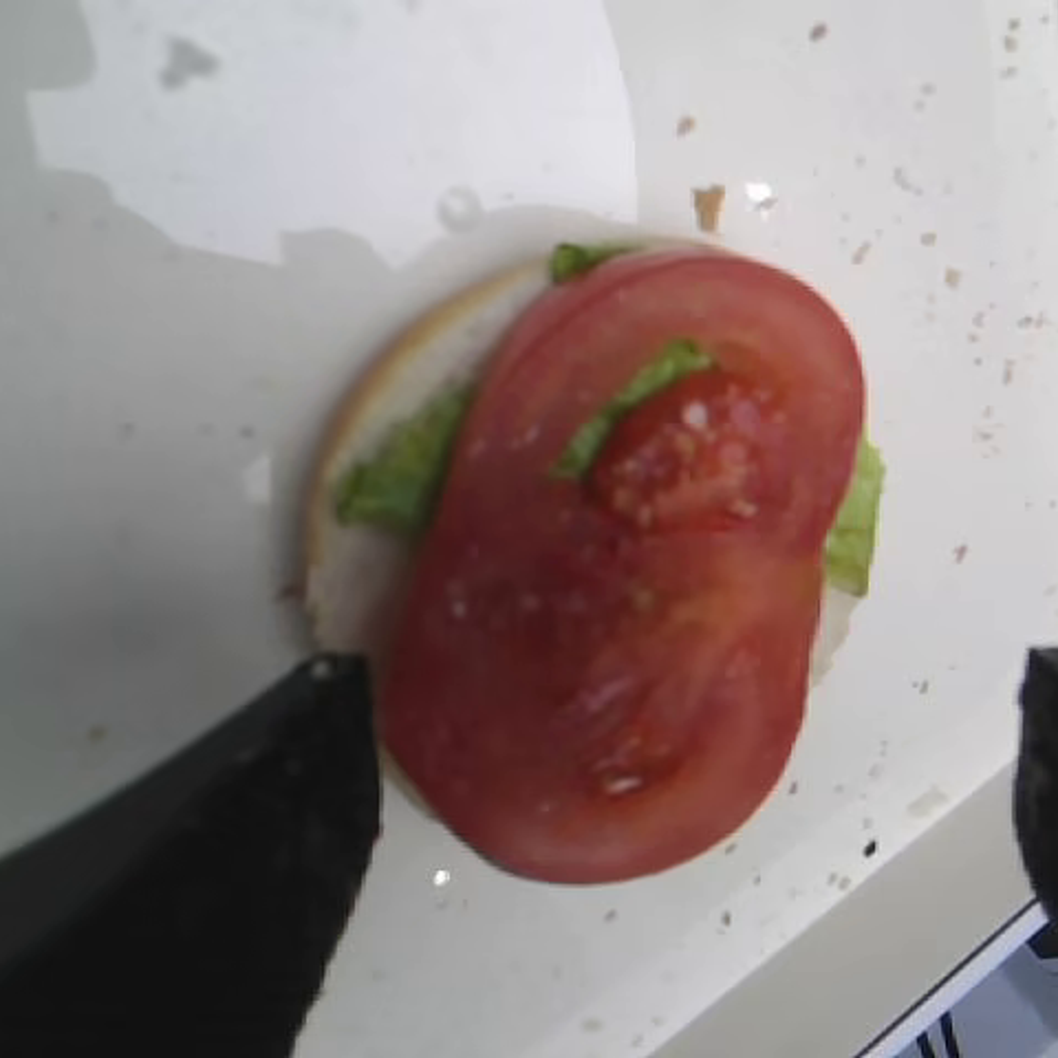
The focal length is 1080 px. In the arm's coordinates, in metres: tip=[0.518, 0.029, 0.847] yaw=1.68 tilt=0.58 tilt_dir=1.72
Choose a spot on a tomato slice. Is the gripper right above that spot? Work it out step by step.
Tomato slice: at (635, 563)
Going straight down, the gripper lands at: (587, 633)
Gap right in the picture ≈ 0.007 m
Gap up in the picture ≈ 0.008 m
Picture right, in the arm's axes = (cos(yaw), sin(yaw)) = (cos(1.68), sin(1.68)) = (-0.109, 0.994)
Picture up, in the arm's axes = (-sin(yaw), cos(yaw)) = (-0.994, -0.109)
Move = gap right * picture right + gap up * picture up = 0.007 * (-0.109, 0.994) + 0.008 * (-0.994, -0.109) = (-0.009, 0.006) m
New position = tip + move = (0.518, 0.029) + (-0.009, 0.006) = (0.509, 0.035) m
Length of the move = sqrt((-0.009)^2 + 0.006^2) = 0.011 m
Lined up (within 0.02 m)? 0.011 < 0.02, so yes
